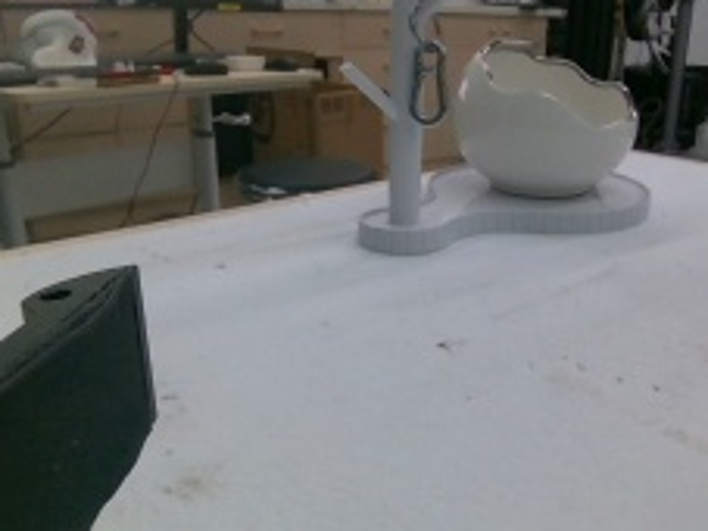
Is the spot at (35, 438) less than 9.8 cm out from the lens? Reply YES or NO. YES
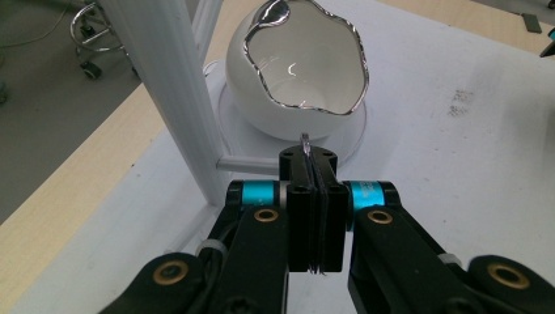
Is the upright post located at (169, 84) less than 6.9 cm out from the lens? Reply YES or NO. NO
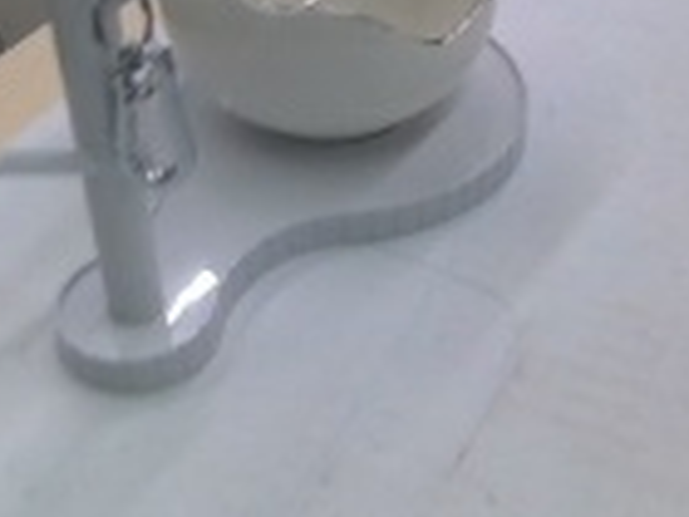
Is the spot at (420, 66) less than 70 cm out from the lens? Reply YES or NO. YES
